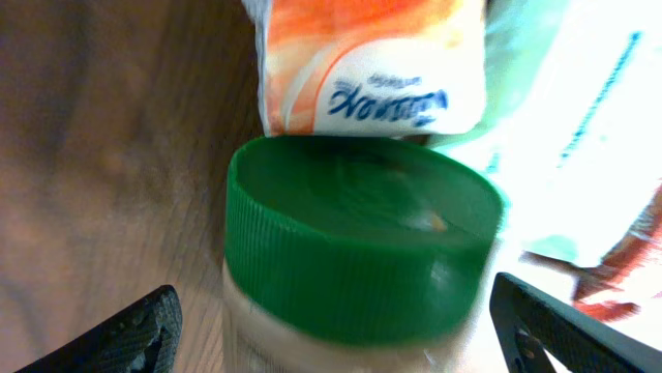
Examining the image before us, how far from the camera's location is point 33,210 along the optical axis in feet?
0.39

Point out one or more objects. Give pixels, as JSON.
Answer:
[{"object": "green ribbed lid", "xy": [362, 233]}]

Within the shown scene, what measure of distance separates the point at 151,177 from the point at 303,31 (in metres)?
0.08

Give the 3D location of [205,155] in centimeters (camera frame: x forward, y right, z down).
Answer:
(11.9, -4.3, -1.0)

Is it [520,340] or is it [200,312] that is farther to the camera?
[200,312]

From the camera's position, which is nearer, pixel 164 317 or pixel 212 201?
pixel 164 317

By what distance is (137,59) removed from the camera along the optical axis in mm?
104

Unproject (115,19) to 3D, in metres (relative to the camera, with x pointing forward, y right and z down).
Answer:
(0.099, -0.063, -0.049)

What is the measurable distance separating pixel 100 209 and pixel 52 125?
0.03 meters

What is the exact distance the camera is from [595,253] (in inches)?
5.24

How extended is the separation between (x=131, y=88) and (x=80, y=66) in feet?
0.05

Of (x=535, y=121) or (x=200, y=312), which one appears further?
(x=200, y=312)

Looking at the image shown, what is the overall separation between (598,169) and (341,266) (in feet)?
0.34

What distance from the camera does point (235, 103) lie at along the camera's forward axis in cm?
11.3

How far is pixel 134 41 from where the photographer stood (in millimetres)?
102

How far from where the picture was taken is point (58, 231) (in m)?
0.12

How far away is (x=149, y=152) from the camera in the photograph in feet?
0.38

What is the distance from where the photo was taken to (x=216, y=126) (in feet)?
0.38
